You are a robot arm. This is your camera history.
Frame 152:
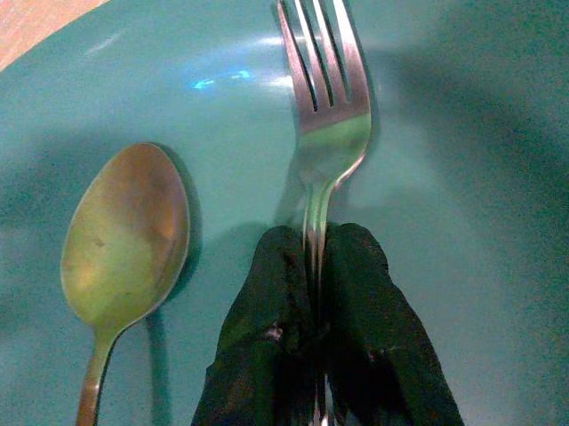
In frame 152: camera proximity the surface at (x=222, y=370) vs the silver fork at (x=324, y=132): The surface at (x=222, y=370).
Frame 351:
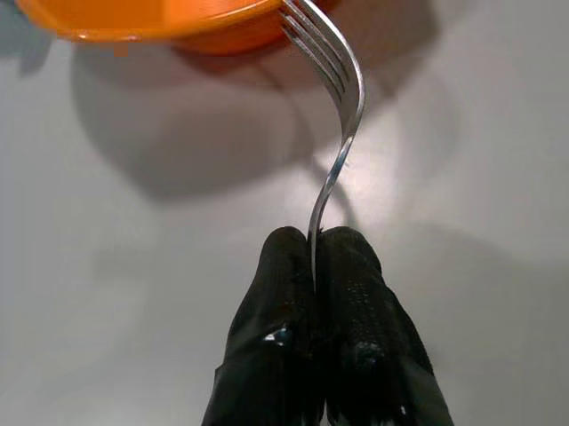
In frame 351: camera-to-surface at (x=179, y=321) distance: 0.131 meters.
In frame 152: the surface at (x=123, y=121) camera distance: 0.112 meters.
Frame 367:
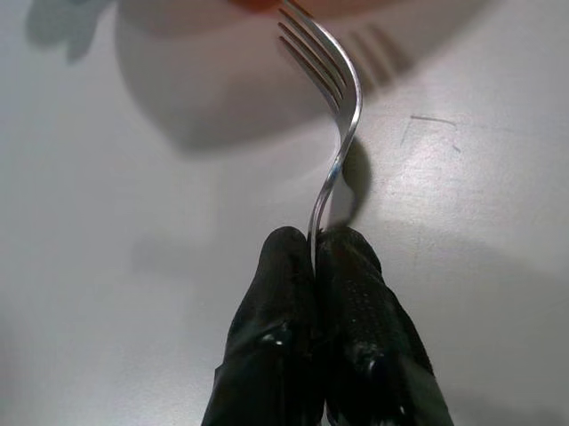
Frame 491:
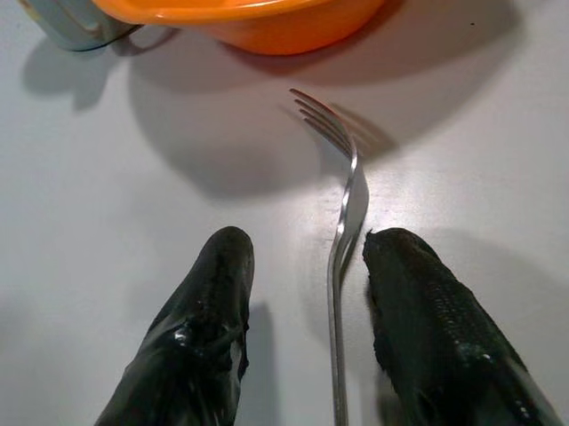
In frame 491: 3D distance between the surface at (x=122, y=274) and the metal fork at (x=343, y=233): 0.087 meters.
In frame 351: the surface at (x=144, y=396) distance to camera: 0.124 meters.
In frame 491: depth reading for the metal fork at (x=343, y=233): 0.115 meters.
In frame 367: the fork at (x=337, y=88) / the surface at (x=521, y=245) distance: 0.073 meters.
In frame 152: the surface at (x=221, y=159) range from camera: 0.108 meters.
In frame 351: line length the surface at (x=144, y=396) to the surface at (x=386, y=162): 0.122 meters.
